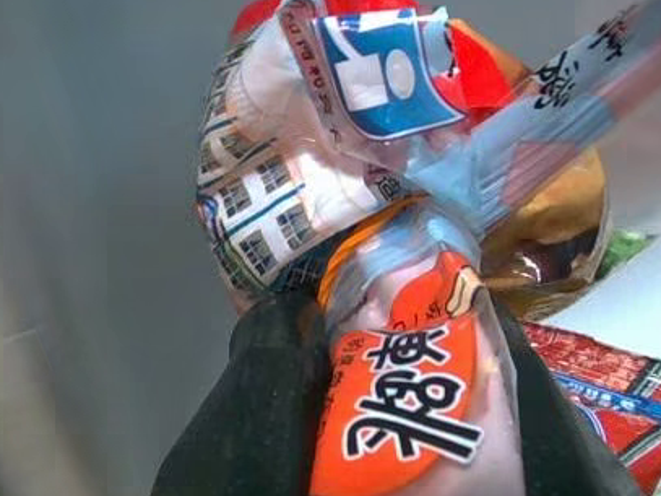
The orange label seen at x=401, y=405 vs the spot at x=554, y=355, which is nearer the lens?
The orange label seen at x=401, y=405, by the look of it.
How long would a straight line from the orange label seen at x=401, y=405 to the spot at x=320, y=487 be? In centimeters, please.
That's roughly 1.1 cm.
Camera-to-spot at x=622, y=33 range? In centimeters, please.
The spot at x=622, y=33 sits about 7.4 cm away.
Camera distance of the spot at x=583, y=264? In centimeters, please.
It's about 10.2 cm away.
